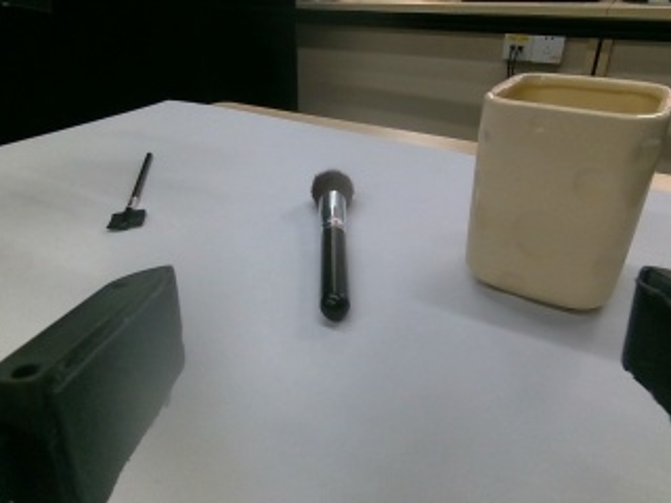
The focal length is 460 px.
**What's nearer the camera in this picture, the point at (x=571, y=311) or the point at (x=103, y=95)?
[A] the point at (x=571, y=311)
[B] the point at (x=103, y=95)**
[A]

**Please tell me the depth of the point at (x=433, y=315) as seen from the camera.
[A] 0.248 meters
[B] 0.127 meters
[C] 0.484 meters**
[A]

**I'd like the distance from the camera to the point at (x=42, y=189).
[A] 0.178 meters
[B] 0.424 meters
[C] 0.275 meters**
[B]

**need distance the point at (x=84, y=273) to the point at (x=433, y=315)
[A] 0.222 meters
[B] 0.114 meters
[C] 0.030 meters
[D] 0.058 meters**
[A]

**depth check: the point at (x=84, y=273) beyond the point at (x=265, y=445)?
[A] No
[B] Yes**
[B]

